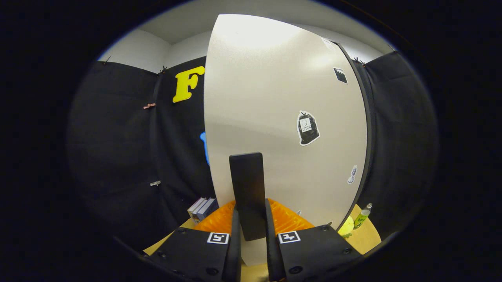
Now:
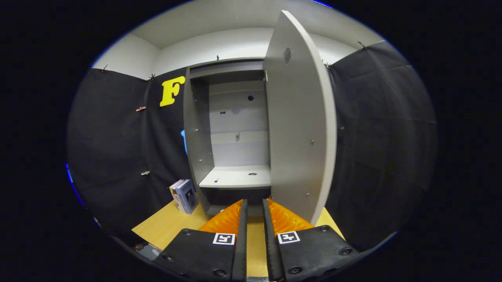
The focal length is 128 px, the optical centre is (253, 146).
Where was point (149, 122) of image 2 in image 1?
[159, 121]
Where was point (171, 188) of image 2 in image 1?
[191, 211]
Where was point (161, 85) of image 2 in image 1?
[175, 78]
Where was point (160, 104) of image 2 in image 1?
[174, 100]
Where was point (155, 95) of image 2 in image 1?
[167, 90]
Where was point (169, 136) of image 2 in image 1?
[185, 138]
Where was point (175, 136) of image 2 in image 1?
[192, 139]
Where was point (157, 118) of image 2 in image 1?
[170, 117]
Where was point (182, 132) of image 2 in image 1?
[201, 135]
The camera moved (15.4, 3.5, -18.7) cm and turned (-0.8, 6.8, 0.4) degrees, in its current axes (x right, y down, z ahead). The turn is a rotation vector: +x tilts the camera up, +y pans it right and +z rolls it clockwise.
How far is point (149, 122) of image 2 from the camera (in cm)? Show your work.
Same point in image 1: (159, 121)
Lens distortion: too large to triangulate
Depth ~ 81.2 cm
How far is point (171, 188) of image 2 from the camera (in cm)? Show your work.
Same point in image 1: (191, 211)
Lens distortion: too large to triangulate
Depth ~ 59.1 cm
